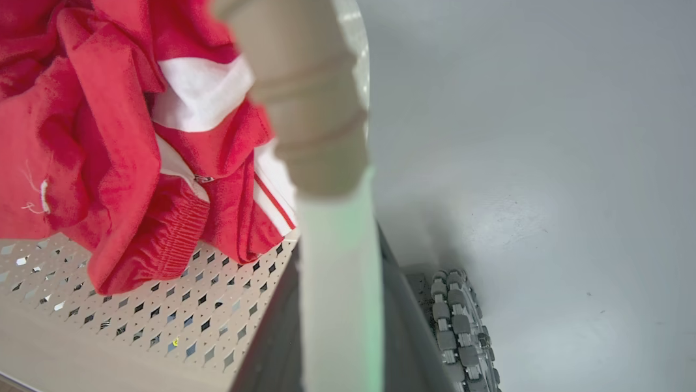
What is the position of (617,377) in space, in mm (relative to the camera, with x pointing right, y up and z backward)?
(430, -291, -513)

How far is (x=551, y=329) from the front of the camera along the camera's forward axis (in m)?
0.510

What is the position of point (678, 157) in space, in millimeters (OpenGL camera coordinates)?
(406, 47, -393)

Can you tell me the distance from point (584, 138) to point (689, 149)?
0.124 metres

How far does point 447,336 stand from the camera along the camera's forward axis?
14.64 inches

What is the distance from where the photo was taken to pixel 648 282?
1.474 ft

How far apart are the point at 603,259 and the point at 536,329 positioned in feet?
0.497

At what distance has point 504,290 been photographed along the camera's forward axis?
1.668 feet

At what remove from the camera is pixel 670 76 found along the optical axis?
36.6 centimetres

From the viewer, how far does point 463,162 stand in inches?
17.31

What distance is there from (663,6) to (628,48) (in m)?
0.052

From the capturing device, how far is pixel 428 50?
0.392 metres

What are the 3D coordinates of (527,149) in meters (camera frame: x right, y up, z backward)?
(0.229, 0.060, -0.418)

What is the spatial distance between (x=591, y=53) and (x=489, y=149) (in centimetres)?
15.2

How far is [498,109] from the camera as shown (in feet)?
1.325

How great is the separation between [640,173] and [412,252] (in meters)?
0.310

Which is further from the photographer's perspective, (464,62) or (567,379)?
(567,379)

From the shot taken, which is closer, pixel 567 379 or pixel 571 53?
pixel 571 53

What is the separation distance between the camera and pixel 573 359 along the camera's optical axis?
0.519m

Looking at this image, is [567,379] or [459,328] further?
[567,379]

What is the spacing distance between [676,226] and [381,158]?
398mm
